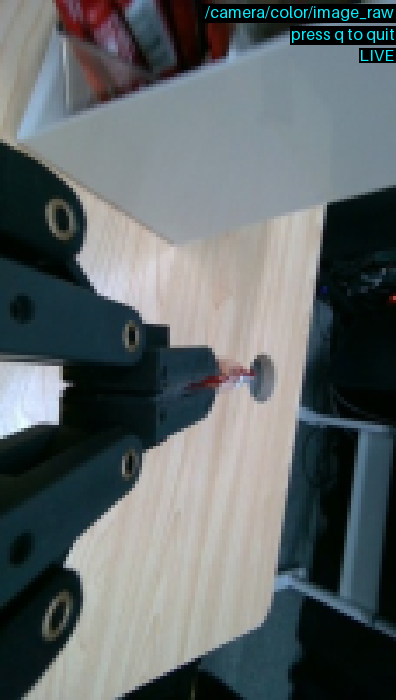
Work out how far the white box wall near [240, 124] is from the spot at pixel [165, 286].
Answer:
Looks like 139 millimeters.
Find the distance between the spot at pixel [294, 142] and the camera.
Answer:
161 millimeters.
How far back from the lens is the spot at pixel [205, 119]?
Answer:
Roughly 157 millimeters.
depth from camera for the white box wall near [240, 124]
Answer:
Close to 156 millimeters.
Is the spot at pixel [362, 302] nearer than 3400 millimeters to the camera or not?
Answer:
Yes
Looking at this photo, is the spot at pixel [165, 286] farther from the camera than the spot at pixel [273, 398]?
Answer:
No
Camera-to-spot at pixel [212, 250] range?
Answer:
Depth: 316 millimeters.
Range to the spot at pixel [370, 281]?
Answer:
1773 millimeters from the camera.
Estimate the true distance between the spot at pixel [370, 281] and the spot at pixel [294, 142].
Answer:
1821 millimeters or so.
